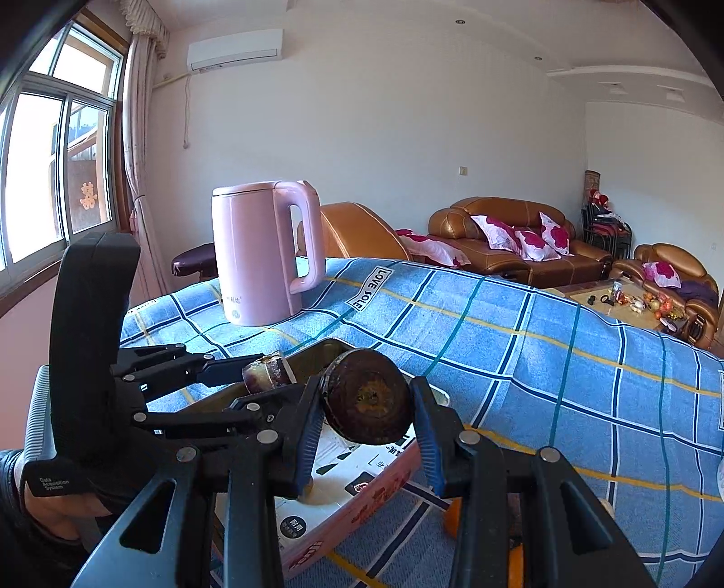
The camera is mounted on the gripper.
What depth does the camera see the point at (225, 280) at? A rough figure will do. In this image, the depth of the point at (225, 280) is roughly 40 centimetres.
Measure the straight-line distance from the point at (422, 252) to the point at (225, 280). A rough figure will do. distance from the point at (422, 252) to the point at (225, 280) is roughly 121 centimetres
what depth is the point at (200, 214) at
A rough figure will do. In this image, the depth of the point at (200, 214) is roughly 187 centimetres.
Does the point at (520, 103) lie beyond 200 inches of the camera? no
